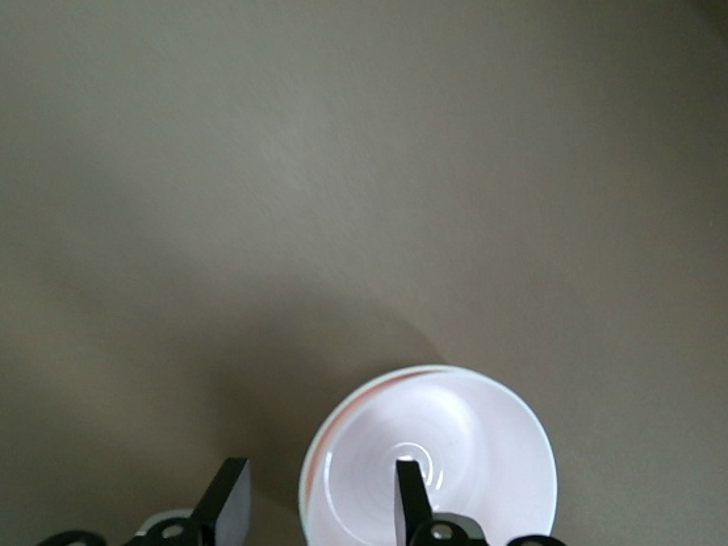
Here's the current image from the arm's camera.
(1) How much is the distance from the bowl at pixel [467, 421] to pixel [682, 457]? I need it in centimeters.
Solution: Approximately 14.4 cm.
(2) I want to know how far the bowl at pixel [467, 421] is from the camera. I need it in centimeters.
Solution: Approximately 24.6 cm.
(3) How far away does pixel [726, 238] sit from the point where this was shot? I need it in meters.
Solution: Approximately 0.287 m.
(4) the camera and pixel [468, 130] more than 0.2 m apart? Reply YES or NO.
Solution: YES.
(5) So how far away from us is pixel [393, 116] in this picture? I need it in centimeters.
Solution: Approximately 26.2 cm.
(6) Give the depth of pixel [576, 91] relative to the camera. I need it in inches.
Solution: Approximately 10.7 in.
